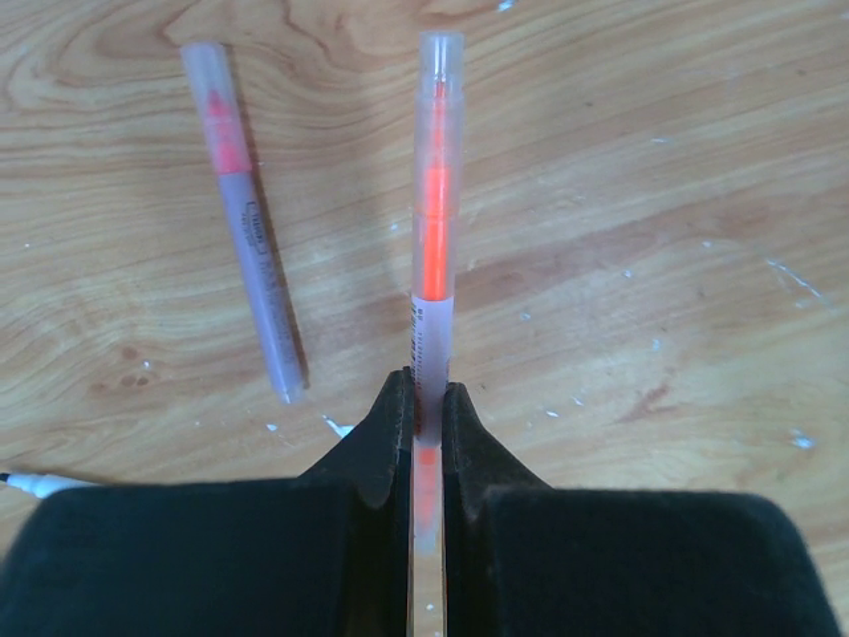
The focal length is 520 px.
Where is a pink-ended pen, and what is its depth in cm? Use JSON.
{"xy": [204, 59], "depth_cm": 15.9}
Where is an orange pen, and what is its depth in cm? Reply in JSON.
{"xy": [441, 102], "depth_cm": 11.7}
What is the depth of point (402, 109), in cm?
17.0
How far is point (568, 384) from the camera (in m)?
0.195
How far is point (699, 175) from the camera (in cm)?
17.7
